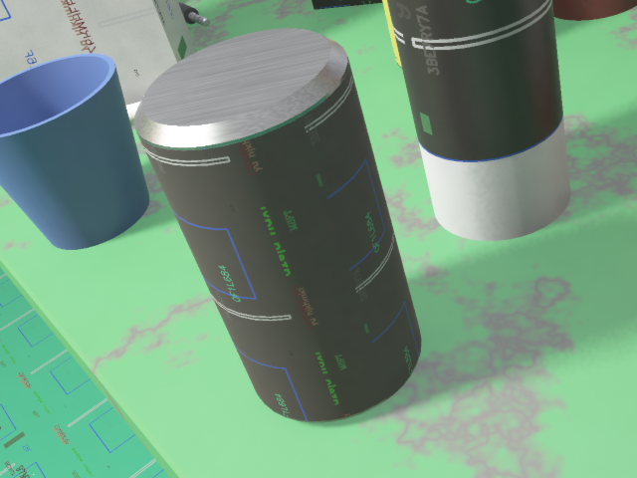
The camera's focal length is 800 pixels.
Query: What's the distance to the can at (287, 218) from the camera position? In centimeters, please. No need to be exact. Answer in JSON.
Result: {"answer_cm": 22}
Query: how far the plug at (193, 15) from the can at (287, 218)
In centimeters, please. No need to be exact. Answer in JSON.
Result: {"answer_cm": 46}
Query: What depth would a depth sensor at the camera report for the cup at (71, 150)? In centimeters, please. No need to be exact. Answer in JSON.
Result: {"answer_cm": 38}
